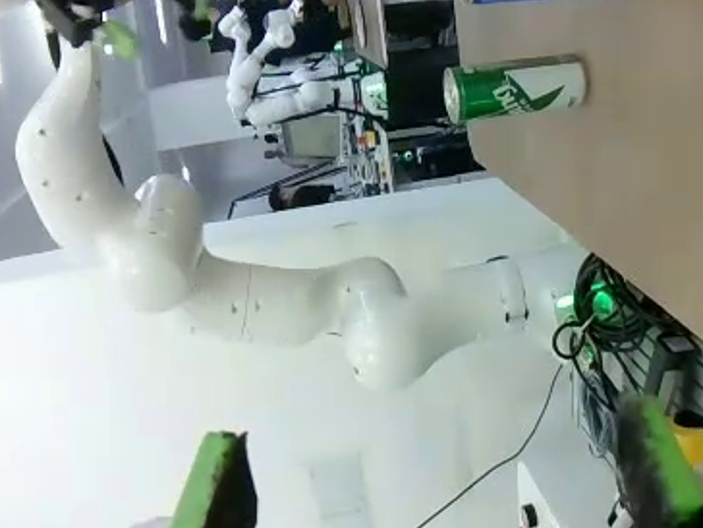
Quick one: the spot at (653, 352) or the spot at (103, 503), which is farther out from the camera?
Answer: The spot at (103, 503)
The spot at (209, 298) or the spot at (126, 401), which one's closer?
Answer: The spot at (209, 298)
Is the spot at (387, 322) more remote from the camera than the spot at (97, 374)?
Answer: No
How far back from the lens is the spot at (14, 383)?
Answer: About 2.01 m
